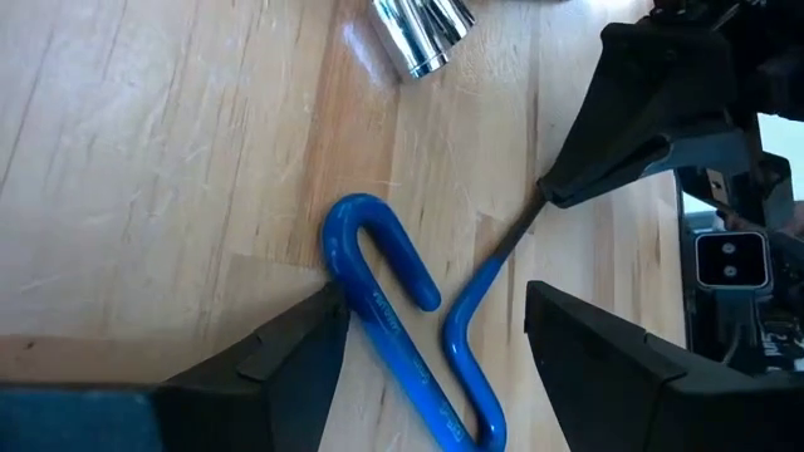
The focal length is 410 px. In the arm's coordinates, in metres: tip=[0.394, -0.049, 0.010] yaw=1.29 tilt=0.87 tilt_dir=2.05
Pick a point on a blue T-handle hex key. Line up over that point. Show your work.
Blue T-handle hex key: at (378, 295)
Going straight down, the gripper lands at: (395, 302)
Error right in the picture ≈ -0.010 m
Error up in the picture ≈ 0.001 m
Picture right, in the arm's axes = (cos(yaw), sin(yaw)) = (cos(1.29), sin(1.29)) = (0.277, 0.961)
Picture up, in the arm's axes = (-sin(yaw), cos(yaw)) = (-0.961, 0.277)
Move = error right × picture right + error up × picture up = -0.010 × (0.277, 0.961) + 0.001 × (-0.961, 0.277) = (-0.004, -0.009) m
New position = tip + move = (0.394, -0.049) + (-0.004, -0.009) = (0.390, -0.058) m
Length of the move = √((-0.004)² + (-0.009)²) = 0.010 m
Lined up before the move (within 0.02 m)? 0.010 < 0.02, so yes
